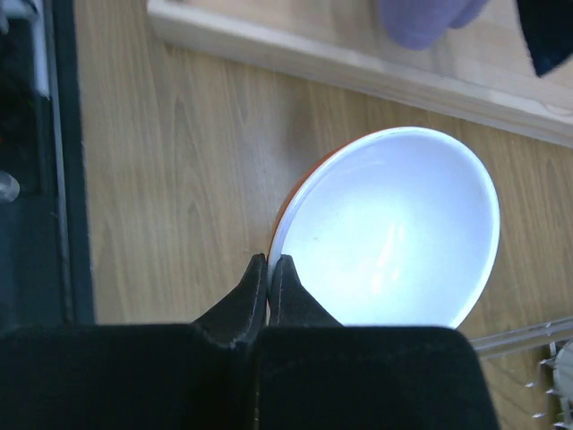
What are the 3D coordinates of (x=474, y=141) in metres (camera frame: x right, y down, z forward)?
(0.234, -0.095, 0.442)

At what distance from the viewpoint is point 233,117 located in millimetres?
407

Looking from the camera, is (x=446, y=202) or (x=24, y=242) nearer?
(x=446, y=202)

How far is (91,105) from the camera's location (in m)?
0.389

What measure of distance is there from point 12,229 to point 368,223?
0.380 meters

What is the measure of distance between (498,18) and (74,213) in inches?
22.61

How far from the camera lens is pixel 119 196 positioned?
38.3cm

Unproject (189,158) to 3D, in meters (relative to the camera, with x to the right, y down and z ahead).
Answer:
(-0.112, -0.066, 0.396)

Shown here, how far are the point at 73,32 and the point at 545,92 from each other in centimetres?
58.6

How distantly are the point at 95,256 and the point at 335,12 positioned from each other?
399mm

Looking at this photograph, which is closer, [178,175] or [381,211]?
[381,211]

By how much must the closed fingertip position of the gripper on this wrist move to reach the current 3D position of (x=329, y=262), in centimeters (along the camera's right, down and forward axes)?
(2.7, 0.4, 2.8)

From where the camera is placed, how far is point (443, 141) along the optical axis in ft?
0.464

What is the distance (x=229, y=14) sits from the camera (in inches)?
16.13

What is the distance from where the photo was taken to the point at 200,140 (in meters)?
0.400

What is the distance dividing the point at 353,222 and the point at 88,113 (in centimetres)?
35.2

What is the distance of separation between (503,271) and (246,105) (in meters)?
0.372

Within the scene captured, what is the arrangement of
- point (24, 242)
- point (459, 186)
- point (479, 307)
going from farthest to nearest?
point (479, 307), point (24, 242), point (459, 186)

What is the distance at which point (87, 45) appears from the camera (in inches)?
15.56

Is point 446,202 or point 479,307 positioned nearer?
point 446,202

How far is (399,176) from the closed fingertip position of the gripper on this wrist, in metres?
0.072

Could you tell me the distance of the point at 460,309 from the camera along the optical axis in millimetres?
178

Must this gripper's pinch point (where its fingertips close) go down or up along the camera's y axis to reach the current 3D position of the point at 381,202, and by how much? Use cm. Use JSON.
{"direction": "up", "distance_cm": 2.7}

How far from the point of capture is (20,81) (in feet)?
1.208

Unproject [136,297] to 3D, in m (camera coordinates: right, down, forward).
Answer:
(-0.164, 0.087, 0.375)

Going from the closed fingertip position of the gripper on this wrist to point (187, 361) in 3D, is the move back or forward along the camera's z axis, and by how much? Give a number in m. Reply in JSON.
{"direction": "back", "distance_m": 0.111}

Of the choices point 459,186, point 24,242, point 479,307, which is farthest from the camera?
point 479,307
